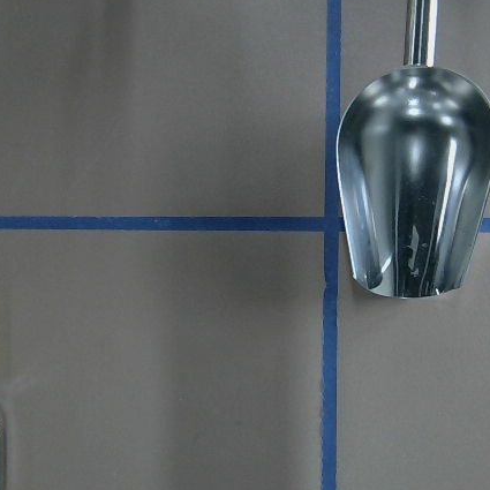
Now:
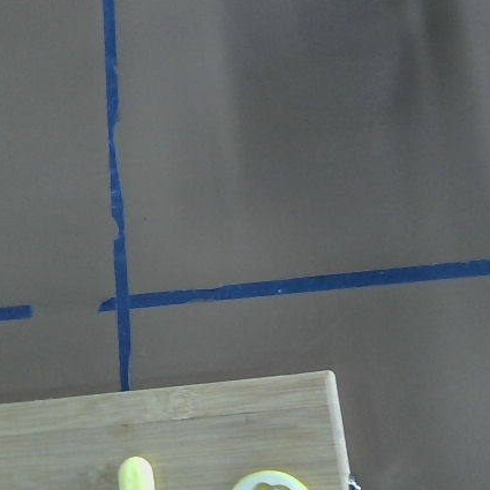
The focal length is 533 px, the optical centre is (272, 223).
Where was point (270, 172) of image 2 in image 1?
out of view
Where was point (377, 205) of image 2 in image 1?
[40, 160]
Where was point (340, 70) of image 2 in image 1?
[30, 38]
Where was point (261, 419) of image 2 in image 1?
out of view
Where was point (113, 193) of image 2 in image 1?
out of view
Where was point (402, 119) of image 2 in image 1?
[72, 88]
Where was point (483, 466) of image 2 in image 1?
[84, 385]
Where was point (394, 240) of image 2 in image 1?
[48, 192]
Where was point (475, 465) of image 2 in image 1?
[78, 383]
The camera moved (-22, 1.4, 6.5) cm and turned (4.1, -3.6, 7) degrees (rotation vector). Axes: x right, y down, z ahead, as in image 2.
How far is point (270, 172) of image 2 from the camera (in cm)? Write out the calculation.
In image 1: out of view, so can't triangulate
Estimated depth ≈ 36.6 cm
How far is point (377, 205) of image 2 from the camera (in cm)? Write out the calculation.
In image 1: (40, 160)
Lens distortion: small
With the camera's turn undone = (40, 160) rotated by (-4.1, 3.6, -7) degrees = (76, 225)
Parallax in x = 76 - 377 = -301 px
Pixels from centre = 76 - 272 = -196 px
Depth = (focal length * move right - pixels from centre * move ahead) / parallax = (533 * (-22) - (-196) * 6.5) / (-301) = (-11726 - (-1274)) / (-301) = -10452 / (-301) = 34.7 cm
